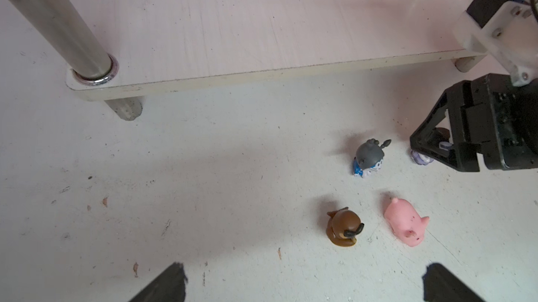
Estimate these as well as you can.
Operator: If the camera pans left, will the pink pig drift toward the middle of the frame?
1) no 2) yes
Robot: 1
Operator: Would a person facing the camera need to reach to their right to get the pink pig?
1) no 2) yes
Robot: 1
